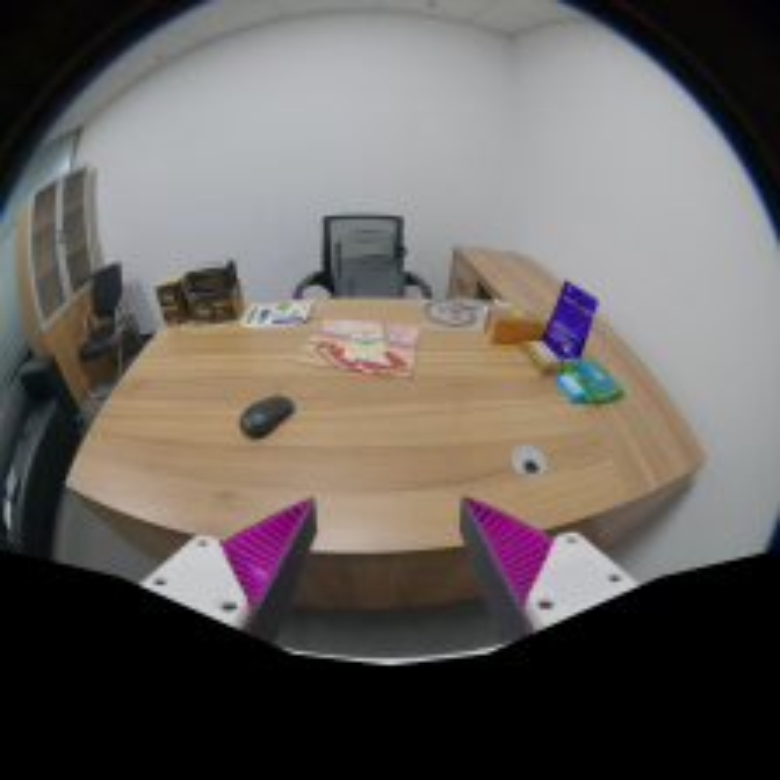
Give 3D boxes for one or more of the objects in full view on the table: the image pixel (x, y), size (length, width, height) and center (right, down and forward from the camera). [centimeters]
black computer mouse: [259, 419]; [10.3, 5.2, 3.1]; [-21.5, 4.7, 50.4] cm

